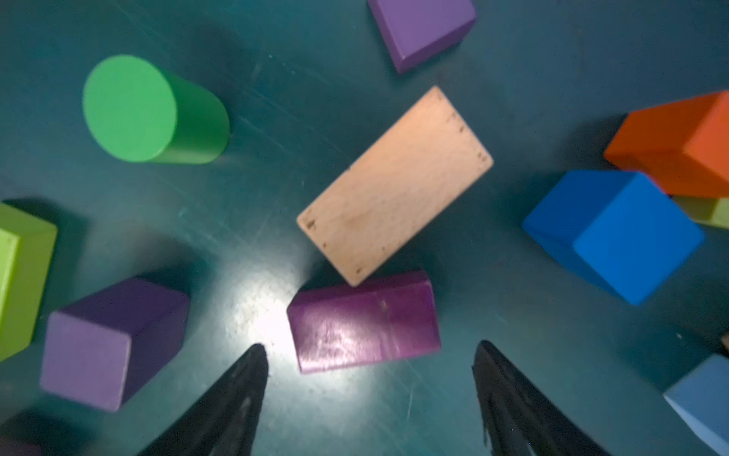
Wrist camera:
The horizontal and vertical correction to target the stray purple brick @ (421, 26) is 0.02 meters right and 0.10 meters up.
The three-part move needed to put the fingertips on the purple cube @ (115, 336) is 0.09 meters left, 0.01 meters up and 0.00 meters back.
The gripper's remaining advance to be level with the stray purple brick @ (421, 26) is 0.04 meters.
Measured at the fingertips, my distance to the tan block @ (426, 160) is 0.07 meters.
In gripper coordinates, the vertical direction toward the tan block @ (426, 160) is up.
